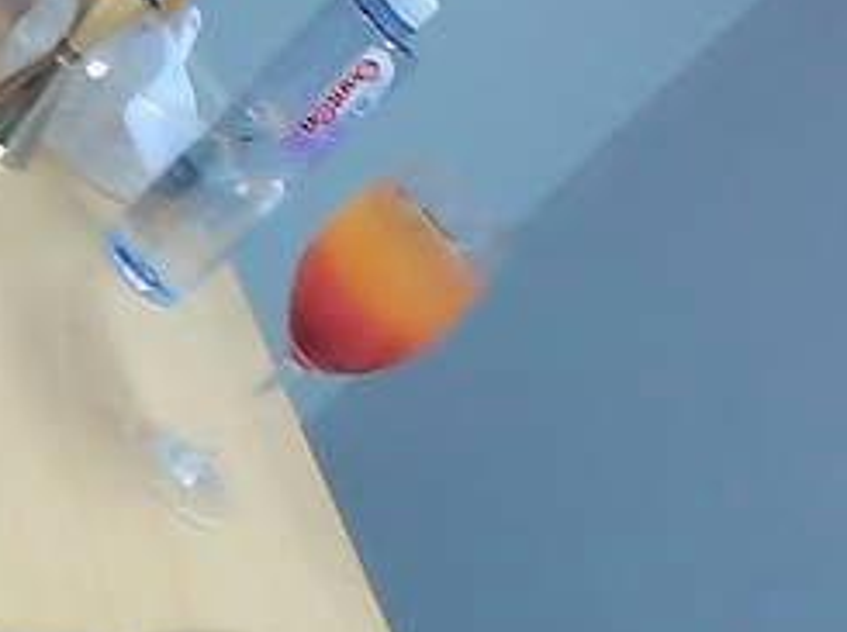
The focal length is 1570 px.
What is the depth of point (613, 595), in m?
2.105
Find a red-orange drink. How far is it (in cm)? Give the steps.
Location: (378, 278)
Edge pixels: (299, 361), (436, 225)
Size in pixels = √((436 - 299)² + (361 - 225)²) = 193 px
Real size ≈ 9.1 cm
Distance = focal length · real size / size in pixels = 1570 · 9.1 / 193 = 74.0 cm
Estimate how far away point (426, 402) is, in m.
2.578
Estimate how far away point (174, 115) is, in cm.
102.2
